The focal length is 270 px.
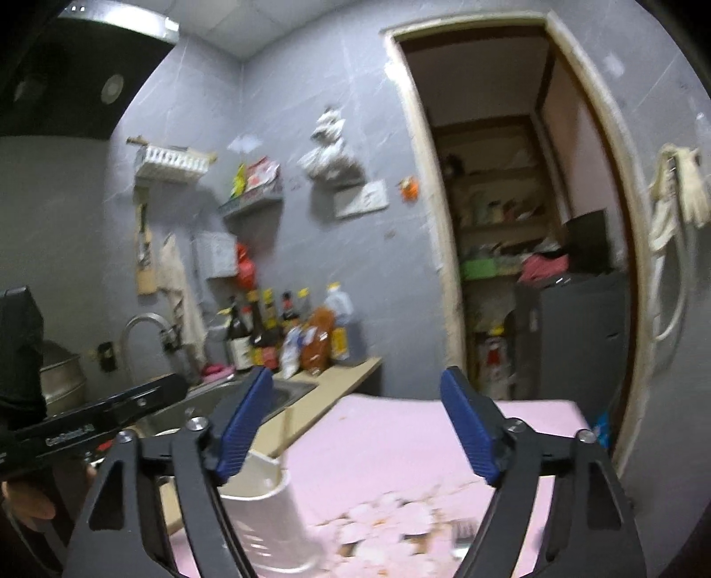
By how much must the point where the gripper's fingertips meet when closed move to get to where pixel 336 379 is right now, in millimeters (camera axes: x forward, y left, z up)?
(586, 46, -185)

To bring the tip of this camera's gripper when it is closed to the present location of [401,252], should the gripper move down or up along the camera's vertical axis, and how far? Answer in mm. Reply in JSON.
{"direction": "up", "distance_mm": 168}

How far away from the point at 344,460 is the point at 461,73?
2.188m

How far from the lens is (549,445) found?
6.2 cm

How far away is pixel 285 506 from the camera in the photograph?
15.3 centimetres

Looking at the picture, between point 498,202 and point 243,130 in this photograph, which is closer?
point 243,130

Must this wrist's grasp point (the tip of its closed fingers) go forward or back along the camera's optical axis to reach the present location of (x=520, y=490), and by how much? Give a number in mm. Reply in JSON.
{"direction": "back", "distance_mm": 83}

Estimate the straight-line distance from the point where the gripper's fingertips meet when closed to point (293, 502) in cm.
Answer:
13.7

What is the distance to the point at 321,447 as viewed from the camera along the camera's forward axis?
39.3 cm

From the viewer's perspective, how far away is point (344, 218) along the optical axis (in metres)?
0.852

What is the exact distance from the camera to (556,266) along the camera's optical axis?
1314mm

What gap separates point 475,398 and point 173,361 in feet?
2.959

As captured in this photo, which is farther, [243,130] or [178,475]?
[243,130]

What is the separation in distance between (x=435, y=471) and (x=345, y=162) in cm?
78.5

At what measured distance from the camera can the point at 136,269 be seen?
626 millimetres

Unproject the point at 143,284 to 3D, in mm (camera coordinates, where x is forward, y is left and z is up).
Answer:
(644, 629, 36)

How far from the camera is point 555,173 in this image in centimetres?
138.0

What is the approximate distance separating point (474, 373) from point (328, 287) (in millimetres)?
1346

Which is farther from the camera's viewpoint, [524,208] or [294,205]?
[524,208]

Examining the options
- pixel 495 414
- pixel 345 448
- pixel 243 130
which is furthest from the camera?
pixel 243 130

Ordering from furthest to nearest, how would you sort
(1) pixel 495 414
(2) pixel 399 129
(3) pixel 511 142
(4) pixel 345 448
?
(3) pixel 511 142 > (2) pixel 399 129 > (4) pixel 345 448 > (1) pixel 495 414

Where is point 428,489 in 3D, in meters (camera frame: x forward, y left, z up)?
(0.263, -0.092, -0.234)

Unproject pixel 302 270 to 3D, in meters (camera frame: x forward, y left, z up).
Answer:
(0.940, 0.174, 0.093)

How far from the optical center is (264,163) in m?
0.920

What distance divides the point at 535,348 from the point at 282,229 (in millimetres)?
1183

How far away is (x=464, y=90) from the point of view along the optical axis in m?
1.542

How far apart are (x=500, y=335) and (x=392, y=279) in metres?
1.259
